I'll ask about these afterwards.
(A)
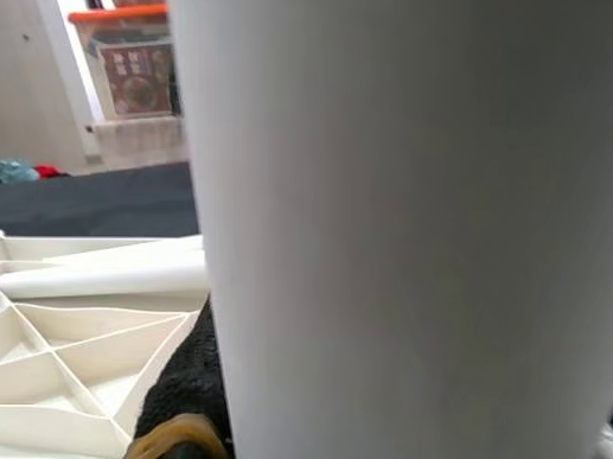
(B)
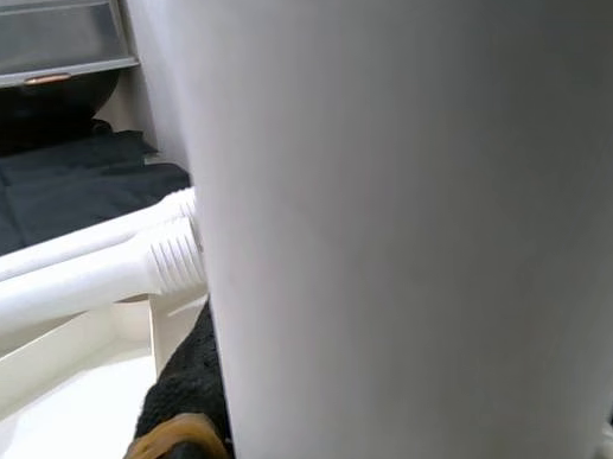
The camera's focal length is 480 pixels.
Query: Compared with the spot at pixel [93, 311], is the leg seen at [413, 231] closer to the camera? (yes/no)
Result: Yes
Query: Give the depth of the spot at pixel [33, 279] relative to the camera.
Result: 11.8 inches
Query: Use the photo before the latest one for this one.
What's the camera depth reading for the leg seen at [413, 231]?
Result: 1.8 inches
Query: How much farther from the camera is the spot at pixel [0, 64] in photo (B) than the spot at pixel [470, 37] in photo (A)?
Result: 27.5 inches
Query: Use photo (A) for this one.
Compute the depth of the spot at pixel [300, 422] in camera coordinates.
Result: 2.3 inches
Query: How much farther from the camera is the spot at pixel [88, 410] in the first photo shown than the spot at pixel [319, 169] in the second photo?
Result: 9.5 inches
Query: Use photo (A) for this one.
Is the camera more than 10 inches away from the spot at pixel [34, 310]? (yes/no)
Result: Yes
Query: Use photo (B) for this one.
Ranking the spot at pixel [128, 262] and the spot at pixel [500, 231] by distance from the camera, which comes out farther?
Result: The spot at pixel [128, 262]
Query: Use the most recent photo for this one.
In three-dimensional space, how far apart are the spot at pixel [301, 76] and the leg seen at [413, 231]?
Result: 0.7 inches
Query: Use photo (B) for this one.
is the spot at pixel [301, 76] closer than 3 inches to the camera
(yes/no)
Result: Yes
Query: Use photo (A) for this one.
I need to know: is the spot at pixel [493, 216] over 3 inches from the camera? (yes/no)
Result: No
